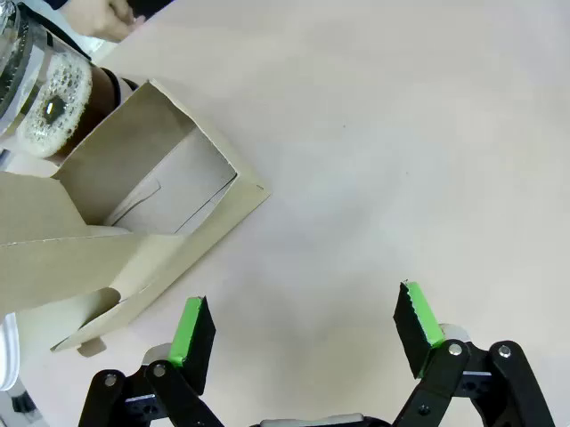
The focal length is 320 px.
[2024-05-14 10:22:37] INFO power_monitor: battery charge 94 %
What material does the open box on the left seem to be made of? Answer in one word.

Cardboard

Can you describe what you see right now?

An open, empty-looking box lies on a pale surface near a clear container with foam in it, with a person's hand at the top left and two black gripper fingers at the bottom.

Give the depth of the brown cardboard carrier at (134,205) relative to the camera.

26.1 cm

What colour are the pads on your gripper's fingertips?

Bright green

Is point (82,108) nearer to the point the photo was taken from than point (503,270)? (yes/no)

Yes

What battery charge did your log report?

94 %

